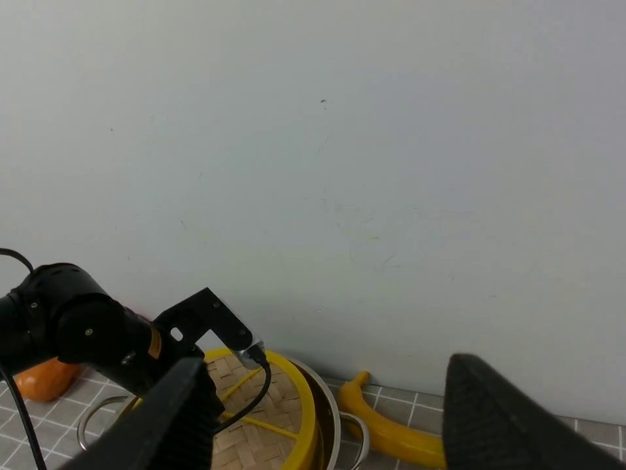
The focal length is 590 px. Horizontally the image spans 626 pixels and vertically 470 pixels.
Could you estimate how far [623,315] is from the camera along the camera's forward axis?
0.625 m

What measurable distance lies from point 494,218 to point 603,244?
0.105 meters

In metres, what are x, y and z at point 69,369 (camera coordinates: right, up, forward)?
(-0.343, -0.189, 0.829)

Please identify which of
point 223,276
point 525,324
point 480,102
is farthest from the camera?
point 223,276

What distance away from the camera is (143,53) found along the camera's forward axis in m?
0.625

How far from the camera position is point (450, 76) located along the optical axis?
54.0 cm

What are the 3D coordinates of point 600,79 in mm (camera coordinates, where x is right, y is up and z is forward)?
(240, 130, 504)

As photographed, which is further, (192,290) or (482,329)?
(192,290)

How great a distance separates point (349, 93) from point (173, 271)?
1.207 feet

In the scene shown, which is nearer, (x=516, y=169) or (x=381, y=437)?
(x=516, y=169)

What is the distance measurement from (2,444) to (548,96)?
77.2 cm

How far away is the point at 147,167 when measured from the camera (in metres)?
0.712

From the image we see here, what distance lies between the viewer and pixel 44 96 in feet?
2.297

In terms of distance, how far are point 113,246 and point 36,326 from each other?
1.272ft

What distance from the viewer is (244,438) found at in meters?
0.620

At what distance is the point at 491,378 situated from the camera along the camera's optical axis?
0.338ft

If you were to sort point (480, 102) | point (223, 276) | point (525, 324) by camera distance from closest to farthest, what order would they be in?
point (480, 102) → point (525, 324) → point (223, 276)

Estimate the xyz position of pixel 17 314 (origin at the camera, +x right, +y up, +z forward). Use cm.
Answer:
(-21.7, -5.8, 43.2)

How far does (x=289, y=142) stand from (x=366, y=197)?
10.1 centimetres

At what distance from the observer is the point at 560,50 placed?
50.1cm

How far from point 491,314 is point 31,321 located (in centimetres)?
47.9

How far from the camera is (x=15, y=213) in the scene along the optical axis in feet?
2.736

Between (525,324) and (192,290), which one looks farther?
(192,290)
